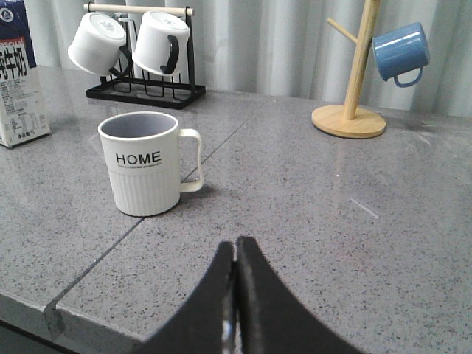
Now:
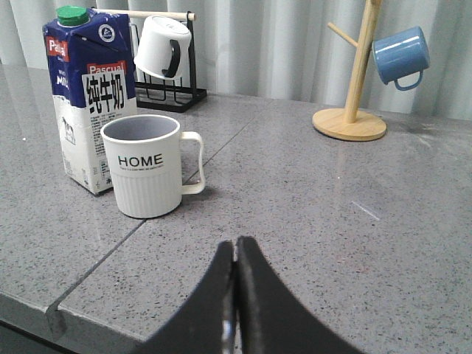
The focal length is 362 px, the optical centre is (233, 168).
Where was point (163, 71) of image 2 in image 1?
[161, 67]
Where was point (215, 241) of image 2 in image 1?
[214, 239]
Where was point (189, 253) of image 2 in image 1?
[187, 251]
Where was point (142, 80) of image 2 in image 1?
[140, 76]
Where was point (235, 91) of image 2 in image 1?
[234, 88]
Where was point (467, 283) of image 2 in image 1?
[466, 282]
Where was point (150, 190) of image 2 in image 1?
[148, 188]
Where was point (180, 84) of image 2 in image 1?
[178, 80]
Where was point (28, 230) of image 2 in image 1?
[26, 228]
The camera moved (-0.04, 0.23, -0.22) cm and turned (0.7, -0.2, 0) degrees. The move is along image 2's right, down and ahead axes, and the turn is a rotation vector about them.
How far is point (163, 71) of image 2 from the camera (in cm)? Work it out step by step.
Match in image 1: (161, 67)
Lens distortion: small
With the camera's turn undone = (161, 67) rotated by (-0.7, 0.2, 0) degrees = (163, 72)
Parallax in y = 72 - 71 = 1 px, too small to triangulate
Depth by eye ≈ 66.6 cm
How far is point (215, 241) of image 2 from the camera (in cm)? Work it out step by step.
Match in image 1: (214, 239)
Lens distortion: small
With the camera's turn undone = (214, 239) rotated by (-0.7, 0.2, 0) degrees = (215, 244)
Parallax in y = 244 - 241 = 3 px, too small to triangulate
Depth by eye ≈ 37.4 cm
